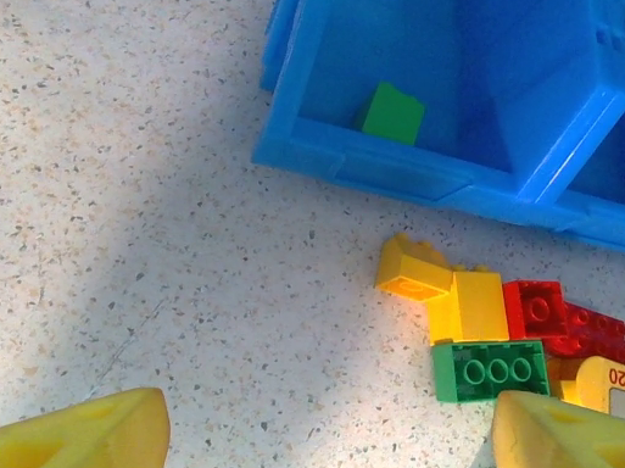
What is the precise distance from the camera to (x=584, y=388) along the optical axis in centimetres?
26.4

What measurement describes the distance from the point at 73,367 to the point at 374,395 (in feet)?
0.498

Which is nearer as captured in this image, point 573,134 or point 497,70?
point 573,134

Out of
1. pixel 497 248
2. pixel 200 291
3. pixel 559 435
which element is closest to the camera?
pixel 559 435

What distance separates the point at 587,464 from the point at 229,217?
220mm

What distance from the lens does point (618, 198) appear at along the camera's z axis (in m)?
0.357

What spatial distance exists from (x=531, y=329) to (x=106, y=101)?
0.864 feet

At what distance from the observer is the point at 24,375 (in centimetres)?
21.1

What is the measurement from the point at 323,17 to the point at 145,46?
5.26 inches

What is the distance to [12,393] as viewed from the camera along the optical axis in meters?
0.208

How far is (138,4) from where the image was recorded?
0.919 feet

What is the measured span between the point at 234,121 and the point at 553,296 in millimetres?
210

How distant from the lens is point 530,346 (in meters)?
0.272

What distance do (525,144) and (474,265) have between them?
8.4 centimetres

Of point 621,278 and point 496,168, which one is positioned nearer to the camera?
point 496,168

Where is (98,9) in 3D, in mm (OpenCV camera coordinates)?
(-122, -128, 272)

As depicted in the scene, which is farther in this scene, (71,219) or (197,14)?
(197,14)

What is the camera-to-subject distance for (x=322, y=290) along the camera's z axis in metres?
0.266

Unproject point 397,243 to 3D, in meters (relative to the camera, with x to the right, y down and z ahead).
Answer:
(0.048, 0.005, 0.266)

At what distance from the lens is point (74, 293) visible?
22.7 centimetres

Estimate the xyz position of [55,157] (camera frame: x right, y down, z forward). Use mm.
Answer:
(-130, -39, 242)

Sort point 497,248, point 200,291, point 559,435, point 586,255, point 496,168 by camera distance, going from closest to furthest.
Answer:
point 559,435
point 200,291
point 496,168
point 497,248
point 586,255

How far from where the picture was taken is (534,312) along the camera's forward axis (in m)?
0.262
